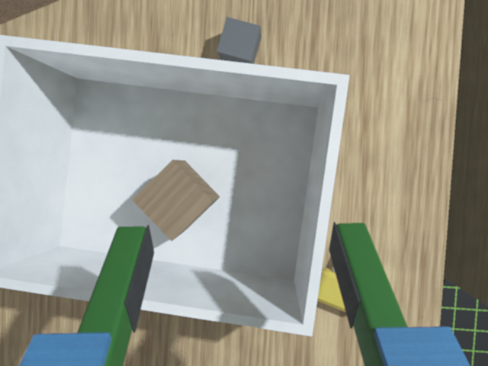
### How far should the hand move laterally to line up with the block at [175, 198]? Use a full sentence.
To be in line with the block at [175, 198], the fingertips should slide 42 millimeters left.

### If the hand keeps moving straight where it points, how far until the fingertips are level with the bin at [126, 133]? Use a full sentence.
Along the gripper's pointing direction, the bin lies ahead of the fingertips by 134 millimeters.

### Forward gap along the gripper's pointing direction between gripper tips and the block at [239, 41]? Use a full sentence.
The forward distance from the fingertips along the gripper's axis to the block at [239, 41] is 143 millimeters.

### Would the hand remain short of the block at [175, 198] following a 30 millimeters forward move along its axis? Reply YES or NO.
YES

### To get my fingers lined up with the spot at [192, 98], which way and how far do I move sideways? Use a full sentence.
Measured sideways from the fingers, the position of the spot at [192, 98] is 35 millimeters left.

